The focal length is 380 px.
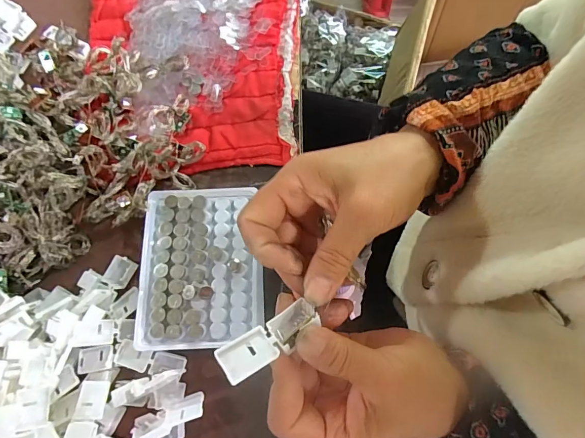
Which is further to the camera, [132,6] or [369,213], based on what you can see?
[132,6]

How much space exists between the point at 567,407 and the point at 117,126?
1.370 feet

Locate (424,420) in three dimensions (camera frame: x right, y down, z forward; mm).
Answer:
(74, 113, 207)

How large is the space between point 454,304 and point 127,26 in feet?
1.391

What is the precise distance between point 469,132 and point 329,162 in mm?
98

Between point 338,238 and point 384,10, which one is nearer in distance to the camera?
point 338,238

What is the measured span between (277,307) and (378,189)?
0.086m

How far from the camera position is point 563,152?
19.7cm

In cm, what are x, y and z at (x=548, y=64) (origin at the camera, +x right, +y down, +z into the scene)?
(18.8, -11.3, 26.5)

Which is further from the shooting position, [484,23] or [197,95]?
[484,23]

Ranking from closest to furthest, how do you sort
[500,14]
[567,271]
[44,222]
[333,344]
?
[567,271]
[333,344]
[44,222]
[500,14]

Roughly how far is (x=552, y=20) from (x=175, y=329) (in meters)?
0.368

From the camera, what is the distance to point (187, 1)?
416mm

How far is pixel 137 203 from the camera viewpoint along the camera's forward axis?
32.6cm

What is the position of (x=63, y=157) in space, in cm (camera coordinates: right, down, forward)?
(-20.2, -5.5, 35.9)

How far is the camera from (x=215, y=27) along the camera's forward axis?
1.343 feet

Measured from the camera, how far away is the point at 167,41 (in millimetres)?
405

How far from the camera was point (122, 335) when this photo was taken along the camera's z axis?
12.93 inches

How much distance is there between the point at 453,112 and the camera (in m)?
0.237

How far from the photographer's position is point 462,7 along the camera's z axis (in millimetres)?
681

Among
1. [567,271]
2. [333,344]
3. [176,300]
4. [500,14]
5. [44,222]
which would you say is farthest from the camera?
[500,14]

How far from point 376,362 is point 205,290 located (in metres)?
0.157

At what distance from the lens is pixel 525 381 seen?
0.206 meters
